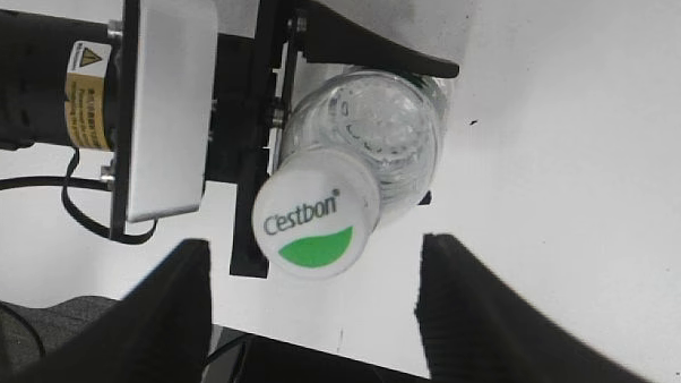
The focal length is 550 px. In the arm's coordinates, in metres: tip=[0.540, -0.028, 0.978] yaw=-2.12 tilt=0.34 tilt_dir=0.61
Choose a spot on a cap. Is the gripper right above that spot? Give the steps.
Cap: pixel (310, 222)
Spot straight below the gripper: (341, 236)
Gap right in the image ≈ -0.007 m
Gap up in the image ≈ 0.003 m
Image right, in the arm's axes = (cos(yaw), sin(yaw)) = (cos(-2.12), sin(-2.12)) = (-0.522, -0.853)
Image up, in the arm's axes = (-sin(yaw), cos(yaw)) = (0.853, -0.522)
Move = gap right × image right + gap up × image up = -0.007 × (-0.522, -0.853) + 0.003 × (0.853, -0.522) = (0.006, 0.004) m
Target = tip + move = (0.540, -0.028) + (0.006, 0.004) = (0.546, -0.024) m
Distance to move = √(0.006² + 0.004²) = 0.007 m
Lined up (within 0.02 m)? 0.007 < 0.02, so yes
